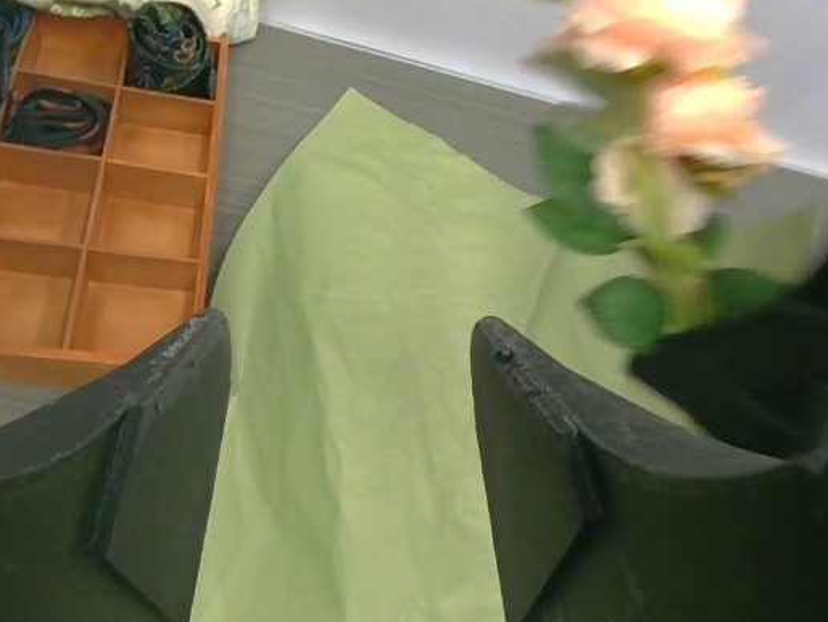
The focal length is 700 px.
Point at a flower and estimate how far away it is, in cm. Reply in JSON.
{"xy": [656, 12], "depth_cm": 25.1}
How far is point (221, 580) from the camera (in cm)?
37.5
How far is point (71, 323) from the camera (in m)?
0.47
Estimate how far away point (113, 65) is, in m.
0.64
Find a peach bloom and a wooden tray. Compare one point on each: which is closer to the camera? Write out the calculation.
Peach bloom: at (703, 128), depth ≈ 25.6 cm
Wooden tray: at (0, 261), depth ≈ 51.4 cm
Comparison: 25.6 < 51.4
Answer: peach bloom
